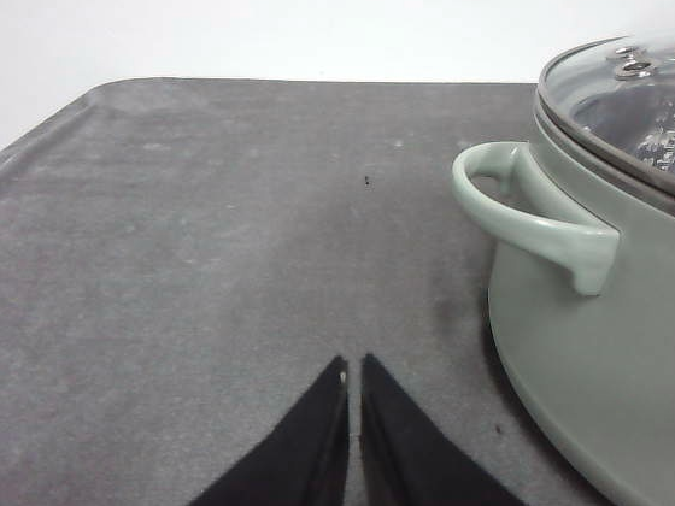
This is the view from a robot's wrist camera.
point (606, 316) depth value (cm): 17.5
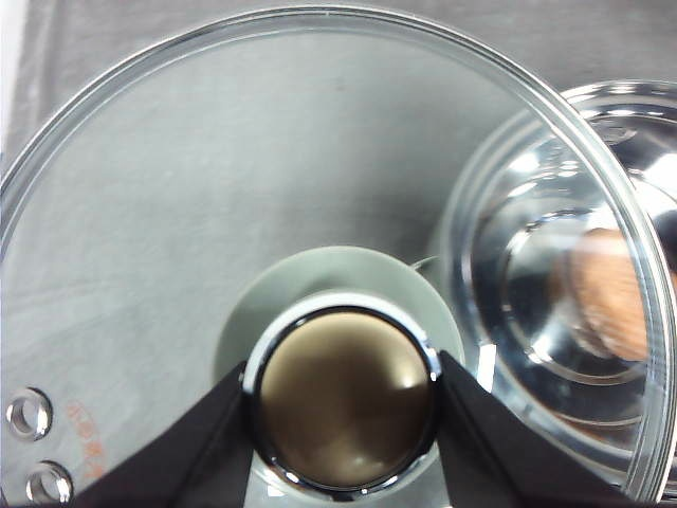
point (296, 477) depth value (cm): 10.3
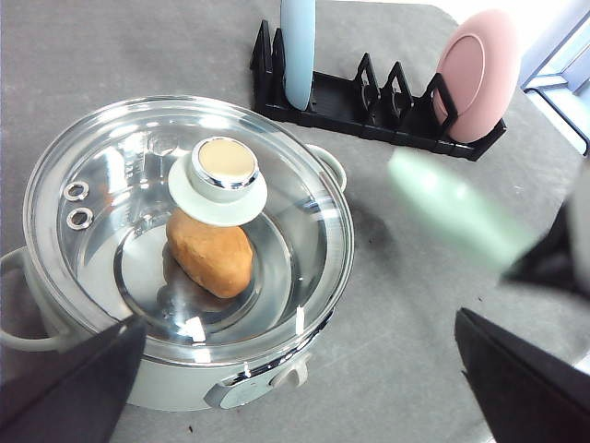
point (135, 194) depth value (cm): 40.2
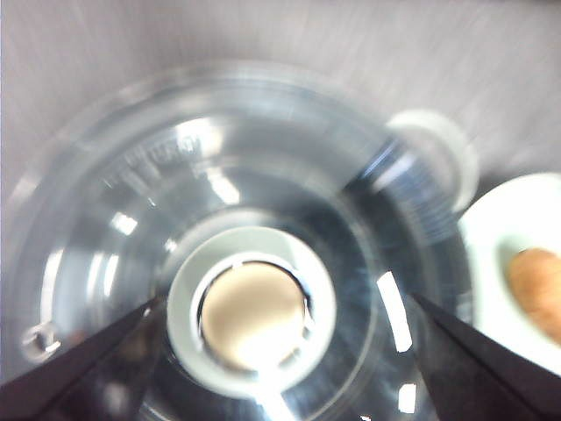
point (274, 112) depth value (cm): 22.5
